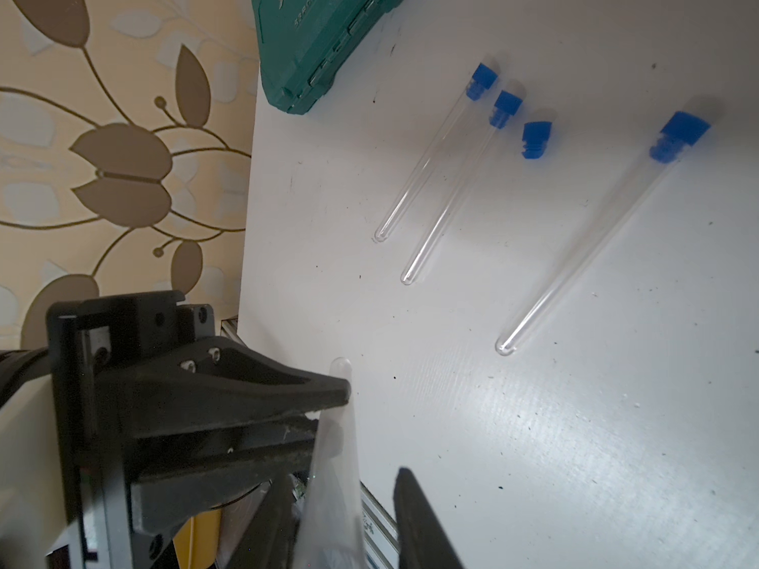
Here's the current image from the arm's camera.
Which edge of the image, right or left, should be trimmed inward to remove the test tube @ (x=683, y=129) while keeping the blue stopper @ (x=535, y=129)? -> right
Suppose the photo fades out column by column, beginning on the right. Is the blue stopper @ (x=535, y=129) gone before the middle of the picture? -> yes
